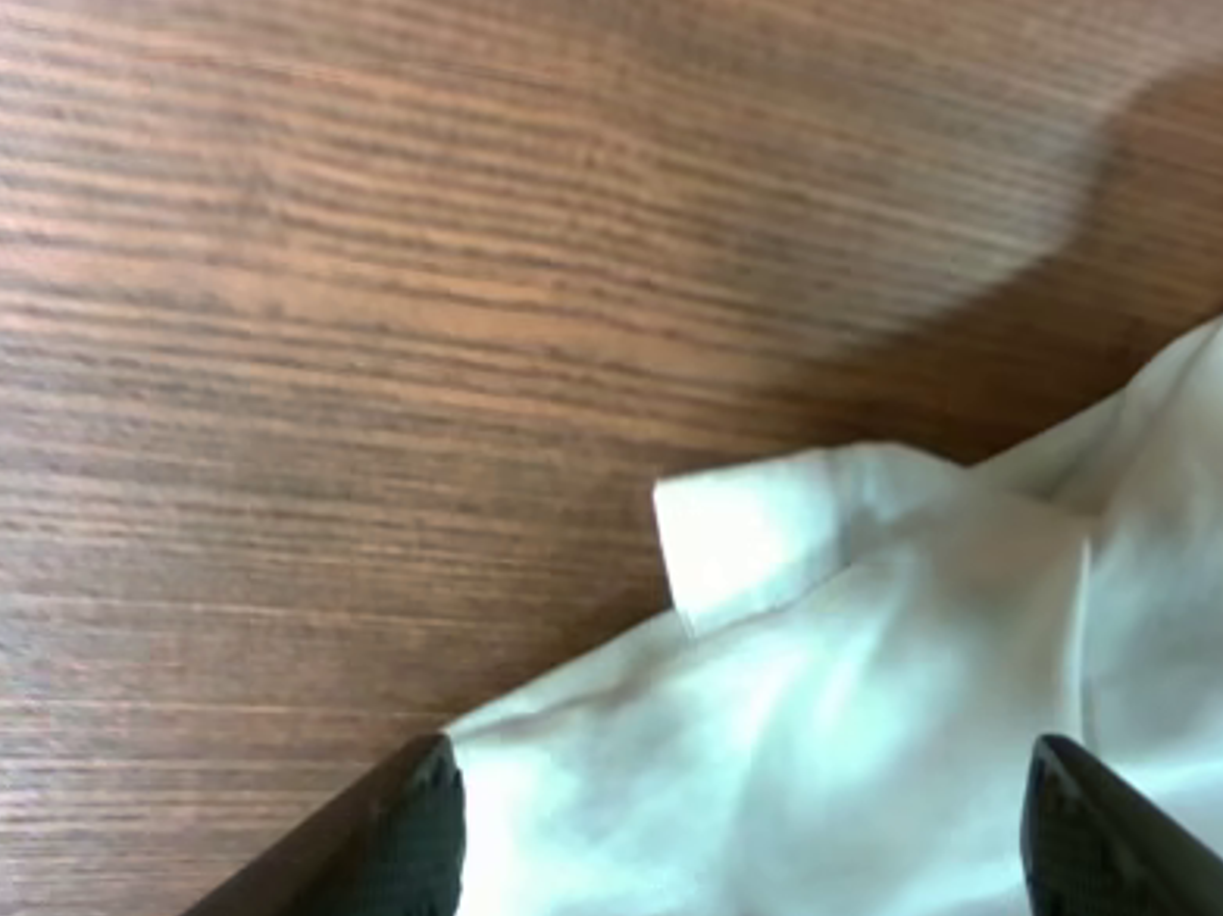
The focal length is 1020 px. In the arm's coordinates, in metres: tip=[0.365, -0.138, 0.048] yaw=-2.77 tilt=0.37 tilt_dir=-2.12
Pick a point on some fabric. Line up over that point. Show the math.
Fabric: at (783, 708)
Going straight down, the gripper lands at: (623, 558)
Gap right in the image ~ 0.022 m
Gap up in the image ~ -0.021 m
Image right, in the arm's axes = (cos(yaw), sin(yaw)) = (cos(-2.77), sin(-2.77)) = (-0.932, -0.363)
Image up, in the arm's axes = (-sin(yaw), cos(yaw)) = (0.363, -0.932)
Move = gap right * image right + gap up * image up = 0.022 * (-0.932, -0.363) + (-0.021) * (0.363, -0.932) = (-0.028, 0.012) m
Goal = tip + move = (0.365, -0.138) + (-0.028, 0.012) = (0.337, -0.126) m
Length of the move = sqrt((-0.028)**2 + 0.012**2) = 0.030 m
Lined up to begin with (within 0.02 m)? 0.030 >= 0.02, so no
